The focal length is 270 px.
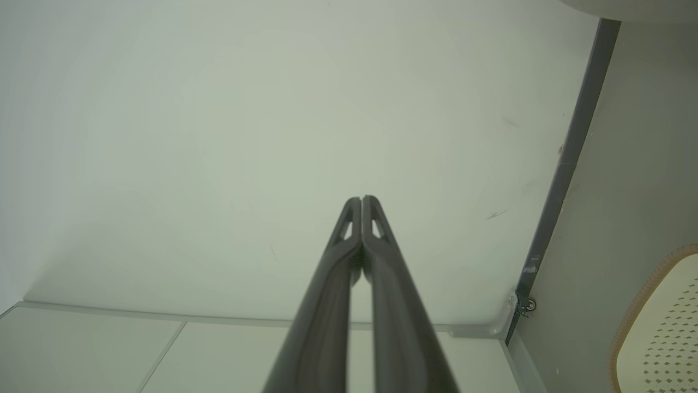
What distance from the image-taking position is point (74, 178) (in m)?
0.80

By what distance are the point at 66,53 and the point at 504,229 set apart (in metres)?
1.28

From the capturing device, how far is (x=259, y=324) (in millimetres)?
1045

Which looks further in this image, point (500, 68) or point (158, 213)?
point (158, 213)

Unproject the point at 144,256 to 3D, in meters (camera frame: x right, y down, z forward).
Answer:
(-0.718, 0.134, 0.927)

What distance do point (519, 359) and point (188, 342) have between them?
1.21m

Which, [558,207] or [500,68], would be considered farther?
[558,207]

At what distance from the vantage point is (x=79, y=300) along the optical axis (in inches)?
41.55

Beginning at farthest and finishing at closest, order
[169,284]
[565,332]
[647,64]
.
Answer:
1. [169,284]
2. [565,332]
3. [647,64]

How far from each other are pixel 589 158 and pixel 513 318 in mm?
598

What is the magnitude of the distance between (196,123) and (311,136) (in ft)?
1.00

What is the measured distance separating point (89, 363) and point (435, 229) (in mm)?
1272

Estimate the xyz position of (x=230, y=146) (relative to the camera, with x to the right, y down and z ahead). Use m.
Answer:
(-0.324, -0.196, 0.731)

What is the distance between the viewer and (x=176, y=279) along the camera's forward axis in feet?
3.19

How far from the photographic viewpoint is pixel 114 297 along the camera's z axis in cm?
103.3

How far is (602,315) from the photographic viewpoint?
611 millimetres

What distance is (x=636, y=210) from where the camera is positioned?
533mm

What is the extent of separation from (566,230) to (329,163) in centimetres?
68.3

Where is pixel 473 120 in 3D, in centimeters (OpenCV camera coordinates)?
(31.4, -24.6, 67.7)

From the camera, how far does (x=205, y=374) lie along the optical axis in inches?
35.66

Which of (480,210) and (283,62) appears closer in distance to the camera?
(283,62)

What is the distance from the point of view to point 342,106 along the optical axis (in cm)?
67.4

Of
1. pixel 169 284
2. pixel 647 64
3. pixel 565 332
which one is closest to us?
pixel 647 64
